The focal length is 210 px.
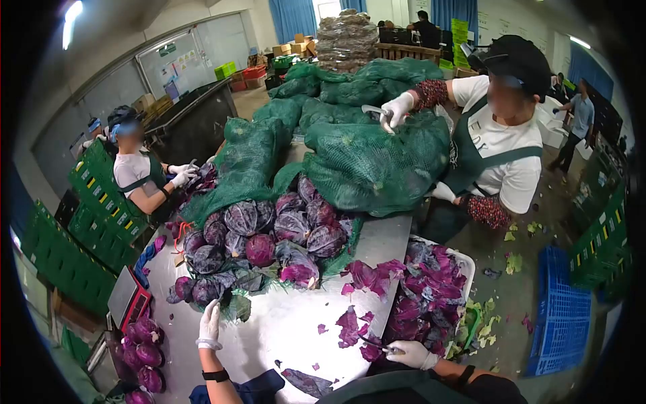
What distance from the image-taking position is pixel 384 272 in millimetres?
615

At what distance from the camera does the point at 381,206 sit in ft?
2.233

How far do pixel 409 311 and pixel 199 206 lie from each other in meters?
0.997

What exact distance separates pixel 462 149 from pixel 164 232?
1.465 meters

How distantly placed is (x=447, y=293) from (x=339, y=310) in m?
0.406

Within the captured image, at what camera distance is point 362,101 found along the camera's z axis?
1313 millimetres

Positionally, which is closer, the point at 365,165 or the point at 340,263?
the point at 365,165

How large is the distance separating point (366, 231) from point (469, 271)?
1.848ft

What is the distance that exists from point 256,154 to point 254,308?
0.665 m

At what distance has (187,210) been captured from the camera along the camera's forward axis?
2.786ft

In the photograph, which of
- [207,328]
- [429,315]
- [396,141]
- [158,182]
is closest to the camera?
[207,328]

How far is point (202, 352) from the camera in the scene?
1.042 feet

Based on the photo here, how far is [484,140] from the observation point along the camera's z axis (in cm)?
49.3

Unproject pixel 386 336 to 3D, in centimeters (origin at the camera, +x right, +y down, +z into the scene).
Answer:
(20.4, 46.0, 56.2)

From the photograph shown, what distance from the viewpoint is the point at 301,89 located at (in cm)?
142.9

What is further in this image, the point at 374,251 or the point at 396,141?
the point at 374,251

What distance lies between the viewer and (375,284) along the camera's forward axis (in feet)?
1.983

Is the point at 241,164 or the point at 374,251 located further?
the point at 241,164

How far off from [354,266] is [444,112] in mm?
1444

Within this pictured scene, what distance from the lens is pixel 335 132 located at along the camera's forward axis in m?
0.612

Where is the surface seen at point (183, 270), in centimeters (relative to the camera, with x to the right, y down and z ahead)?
(-63.5, 31.7, 72.2)

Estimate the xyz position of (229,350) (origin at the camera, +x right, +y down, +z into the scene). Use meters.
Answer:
(-0.322, 0.505, 0.498)

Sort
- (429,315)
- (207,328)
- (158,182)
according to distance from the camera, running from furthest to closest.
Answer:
(158,182)
(429,315)
(207,328)
